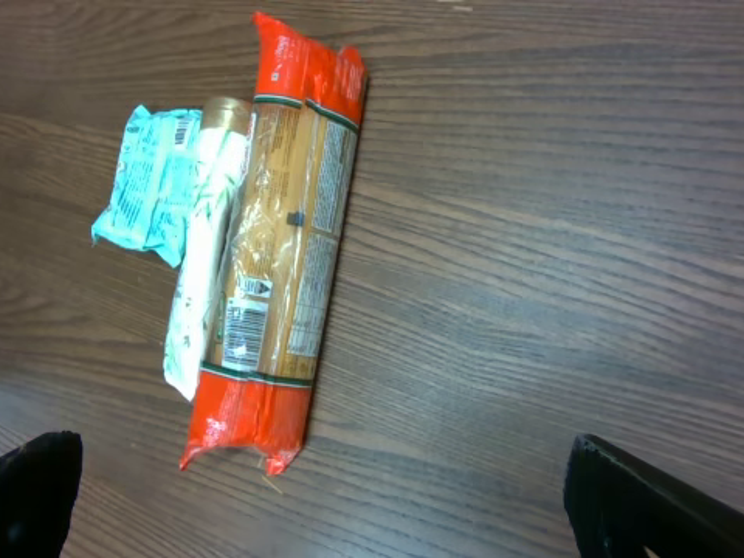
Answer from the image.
(1) Tell me the along-axis distance from the gripper's tips to the barcode at (247, 315).
Solution: 208 mm.
(2) whats the distance to the white label at (321, 247) from the gripper fingers
Solution: 253 mm.
(3) How far does the barcode at (247, 315) sit to either side of the jaws?
Solution: Left: 47 mm.
(4) What is the depth gap between the gripper fingertips and the teal pouch, along the approach direction only?
Solution: 301 mm.
(5) What lateral offset separates the teal pouch from the gripper's fingertips?
Solution: Left: 139 mm.
